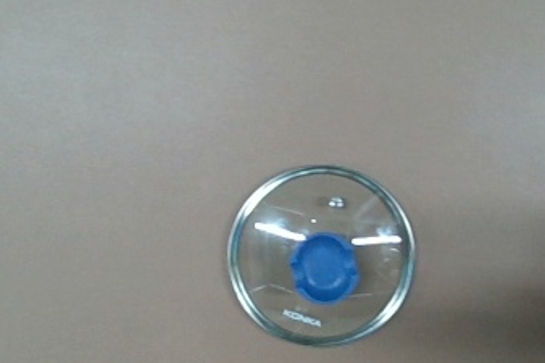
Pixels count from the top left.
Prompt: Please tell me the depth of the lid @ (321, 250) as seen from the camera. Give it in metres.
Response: Maybe 0.528 m.

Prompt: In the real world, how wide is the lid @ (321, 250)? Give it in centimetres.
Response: It's about 17.3 cm across.

